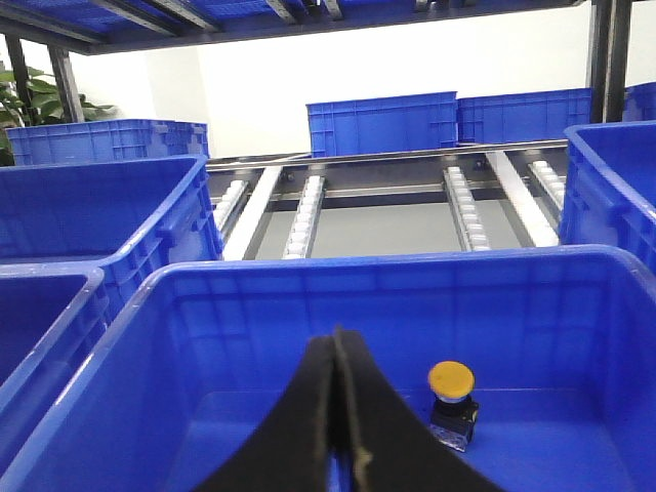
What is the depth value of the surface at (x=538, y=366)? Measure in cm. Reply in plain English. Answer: Looks like 49 centimetres.
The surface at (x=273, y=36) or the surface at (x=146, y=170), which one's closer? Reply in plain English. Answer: It looks like the surface at (x=146, y=170) is nearer.
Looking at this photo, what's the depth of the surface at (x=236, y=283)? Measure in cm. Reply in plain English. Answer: About 47 centimetres from the camera.
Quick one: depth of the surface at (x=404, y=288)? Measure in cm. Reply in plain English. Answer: I'd say 46 centimetres.
